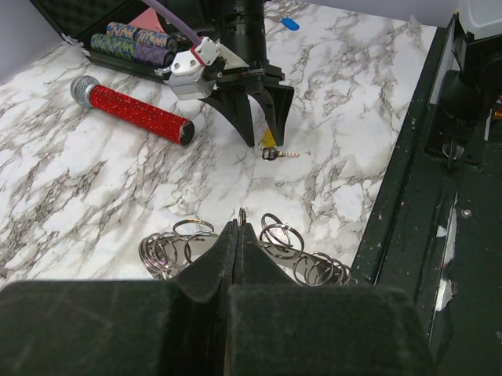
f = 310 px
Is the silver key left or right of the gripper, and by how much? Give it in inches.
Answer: 1.3 inches right.
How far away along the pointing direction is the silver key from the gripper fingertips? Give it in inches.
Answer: About 9.9 inches.
